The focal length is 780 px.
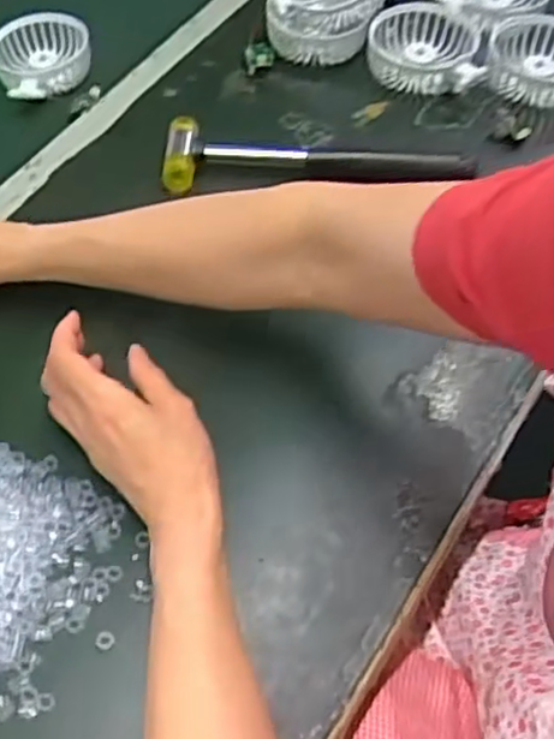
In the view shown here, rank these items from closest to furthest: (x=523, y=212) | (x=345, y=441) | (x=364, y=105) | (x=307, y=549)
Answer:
(x=523, y=212) < (x=307, y=549) < (x=345, y=441) < (x=364, y=105)

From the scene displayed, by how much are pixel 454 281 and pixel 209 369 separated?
213 mm

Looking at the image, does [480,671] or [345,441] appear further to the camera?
[345,441]

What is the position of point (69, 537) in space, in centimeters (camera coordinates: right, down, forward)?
(-12.3, 9.9, 44.9)

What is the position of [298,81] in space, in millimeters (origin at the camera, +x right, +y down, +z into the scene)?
(17, -246, 706)

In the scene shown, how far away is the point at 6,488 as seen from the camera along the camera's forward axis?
461 mm

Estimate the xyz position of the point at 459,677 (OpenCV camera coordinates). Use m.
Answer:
(0.114, 0.192, 0.482)

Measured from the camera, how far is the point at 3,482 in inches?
18.25

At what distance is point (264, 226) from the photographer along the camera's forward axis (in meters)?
0.471

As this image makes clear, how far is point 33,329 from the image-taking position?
0.535 metres

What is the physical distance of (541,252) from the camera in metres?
0.344

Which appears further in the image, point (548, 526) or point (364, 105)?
point (364, 105)

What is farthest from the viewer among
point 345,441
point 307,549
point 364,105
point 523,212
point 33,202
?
point 364,105

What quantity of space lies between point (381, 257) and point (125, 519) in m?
0.212

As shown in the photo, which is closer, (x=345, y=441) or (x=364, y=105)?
(x=345, y=441)

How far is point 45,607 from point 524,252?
30.7 centimetres

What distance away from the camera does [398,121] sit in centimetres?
69.3

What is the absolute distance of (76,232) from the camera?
51.9cm

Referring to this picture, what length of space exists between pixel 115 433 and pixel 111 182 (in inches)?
11.30

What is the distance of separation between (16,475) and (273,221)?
8.61 inches

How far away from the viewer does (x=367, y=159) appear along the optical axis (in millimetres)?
642

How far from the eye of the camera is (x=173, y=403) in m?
0.453

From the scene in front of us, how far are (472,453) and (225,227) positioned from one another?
0.209 m
